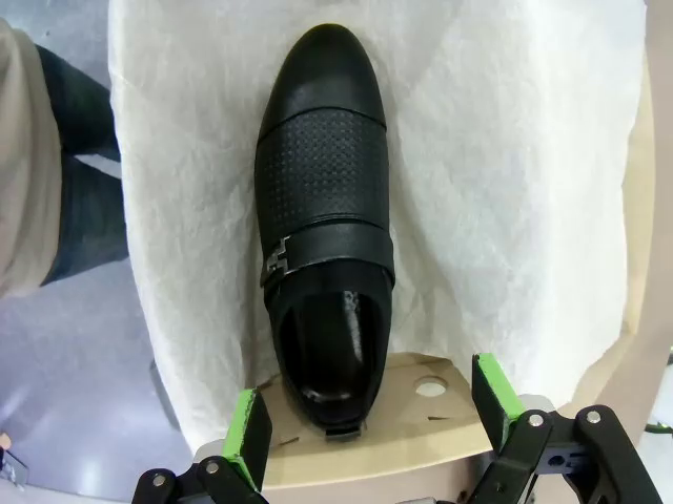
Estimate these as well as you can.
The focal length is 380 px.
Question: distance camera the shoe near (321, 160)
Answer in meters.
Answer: about 0.209 meters

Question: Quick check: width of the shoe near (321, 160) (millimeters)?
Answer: about 75 millimeters

